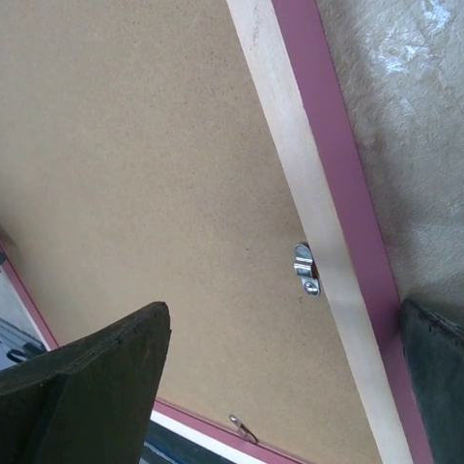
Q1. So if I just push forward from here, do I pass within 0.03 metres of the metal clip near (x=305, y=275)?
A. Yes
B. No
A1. A

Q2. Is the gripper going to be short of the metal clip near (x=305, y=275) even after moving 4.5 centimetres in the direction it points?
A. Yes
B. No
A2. B

